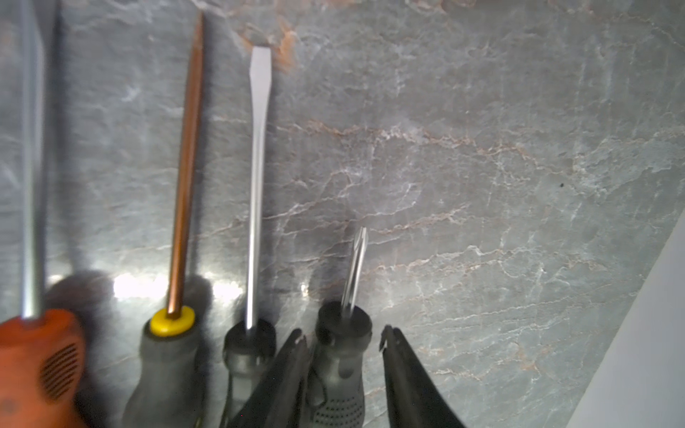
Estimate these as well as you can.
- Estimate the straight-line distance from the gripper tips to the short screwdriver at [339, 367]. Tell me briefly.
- The distance from the fingertips to the short screwdriver at [339, 367] is 1.1cm.
